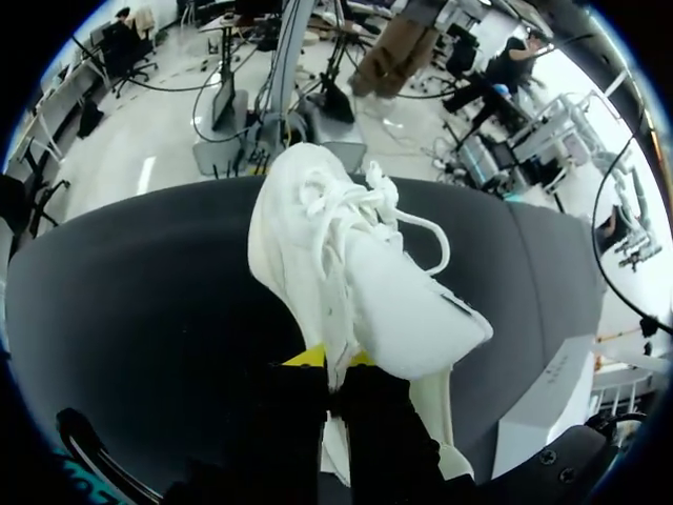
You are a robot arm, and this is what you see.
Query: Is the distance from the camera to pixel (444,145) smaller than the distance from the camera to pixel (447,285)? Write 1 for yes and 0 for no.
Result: 0
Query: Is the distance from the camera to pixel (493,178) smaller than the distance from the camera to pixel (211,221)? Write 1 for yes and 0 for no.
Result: 0
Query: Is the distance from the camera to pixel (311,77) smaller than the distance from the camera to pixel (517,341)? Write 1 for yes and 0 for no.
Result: 0
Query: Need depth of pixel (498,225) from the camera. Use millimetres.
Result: 319 mm
